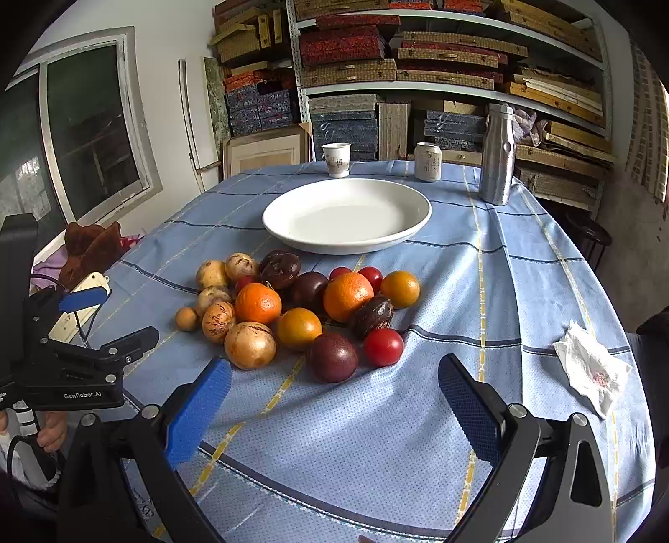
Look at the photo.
1. If this were one lens of a stereo pair, which would show the larger disparity between left and right images: the dark purple fruit at (330, 355) or the paper cup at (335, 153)?
The dark purple fruit
2. Compared with the paper cup, does the dark purple fruit at (330, 355) need the focus ring turned more toward minimum focus?
Yes
3. Were the photo reflected across its horizontal midline, where would the silver bottle at (498, 163) end up, right or left?
Right
4. After the wrist spins the camera half a turn around its viewing axis, where would the paper cup be relative to the silver bottle at (498, 163): left or right?
Right
